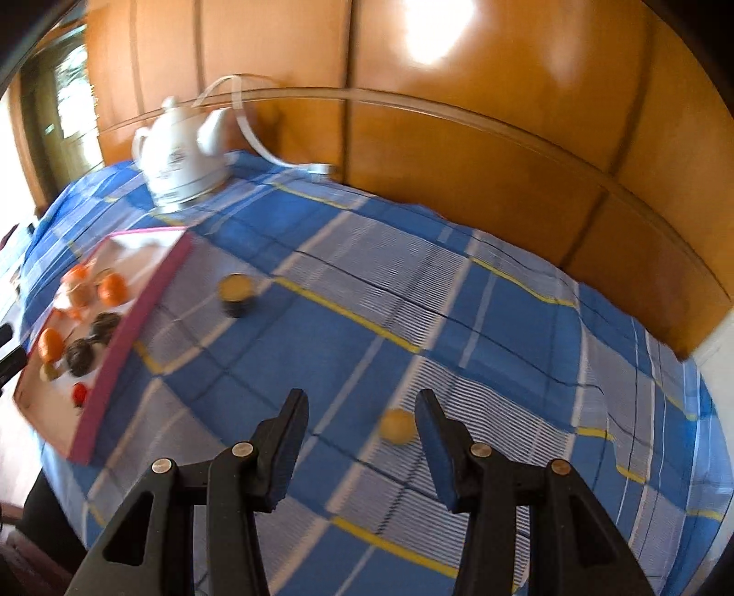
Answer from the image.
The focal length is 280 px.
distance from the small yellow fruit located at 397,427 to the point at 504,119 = 365 mm.
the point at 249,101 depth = 382 mm.
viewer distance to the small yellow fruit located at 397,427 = 188 mm.
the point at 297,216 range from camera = 357 mm.
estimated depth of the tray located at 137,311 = 220 mm.
